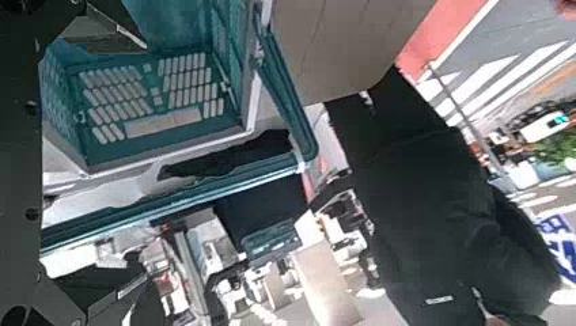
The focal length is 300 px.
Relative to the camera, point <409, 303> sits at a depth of 97 centimetres.
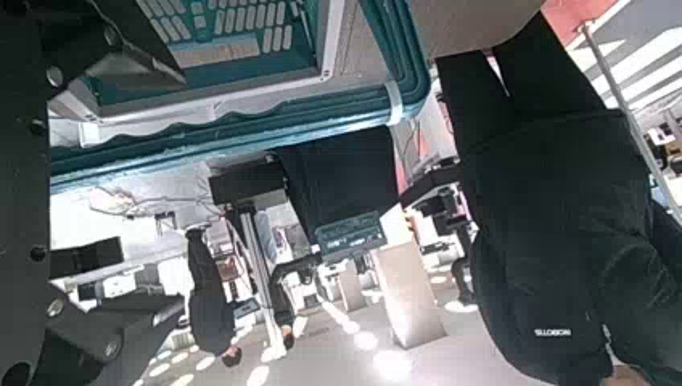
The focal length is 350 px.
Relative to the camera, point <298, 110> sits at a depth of 13 centimetres.
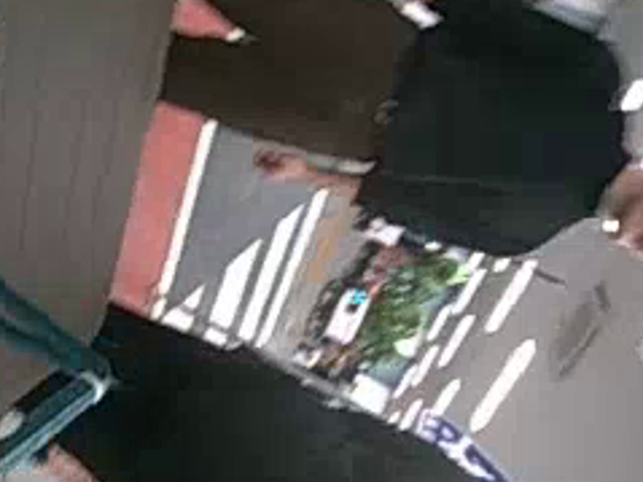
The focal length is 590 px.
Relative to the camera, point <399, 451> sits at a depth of 124 centimetres.
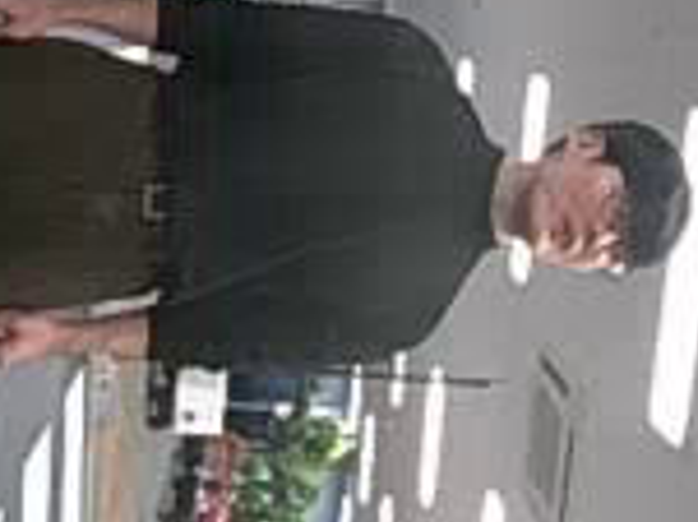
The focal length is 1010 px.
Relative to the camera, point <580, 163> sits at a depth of 135 centimetres.
